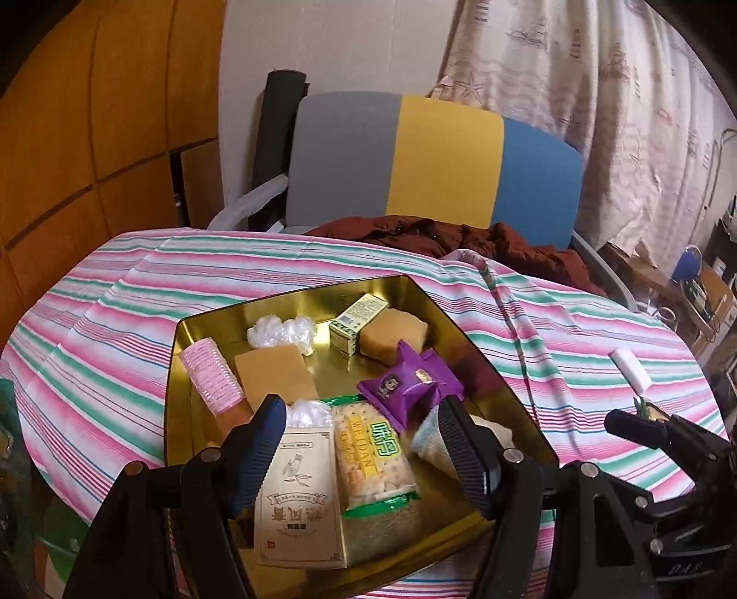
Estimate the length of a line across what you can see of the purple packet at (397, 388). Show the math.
Real size: about 5.7 cm
Edges: (378, 409), (424, 362)
Apparent size = sqrt((424 - 378)^2 + (409 - 362)^2) = 66 px
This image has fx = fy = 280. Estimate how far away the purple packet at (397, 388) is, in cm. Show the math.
Depth = focal length * real size / apparent size = 280 * 5.7 / 66 = 24.2 cm
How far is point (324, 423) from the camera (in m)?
0.209
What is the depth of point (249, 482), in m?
0.072
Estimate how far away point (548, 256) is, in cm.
56.9
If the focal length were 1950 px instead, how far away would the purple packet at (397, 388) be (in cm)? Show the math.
Depth = focal length * real size / apparent size = 1950 * 5.7 / 66 = 168.4 cm
